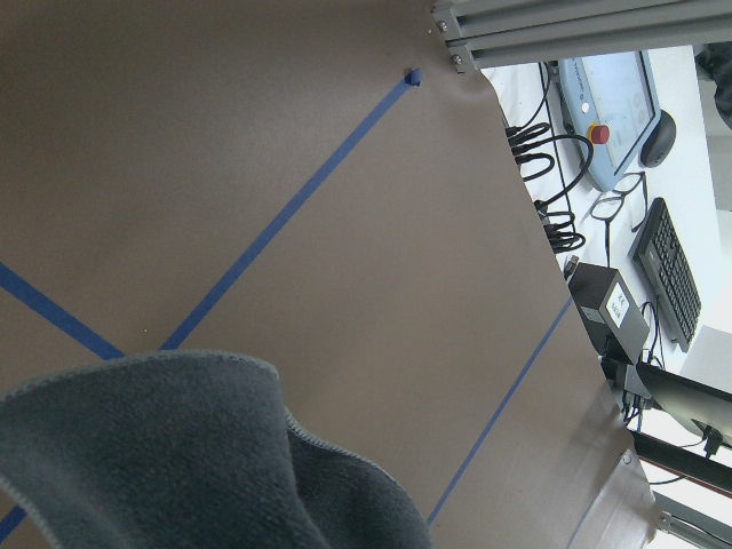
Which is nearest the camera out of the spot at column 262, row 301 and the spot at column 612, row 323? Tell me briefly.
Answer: Should be the spot at column 262, row 301.
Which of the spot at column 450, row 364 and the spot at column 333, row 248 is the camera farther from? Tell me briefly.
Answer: The spot at column 450, row 364.
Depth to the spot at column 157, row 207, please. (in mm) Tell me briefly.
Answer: 342 mm, roughly.
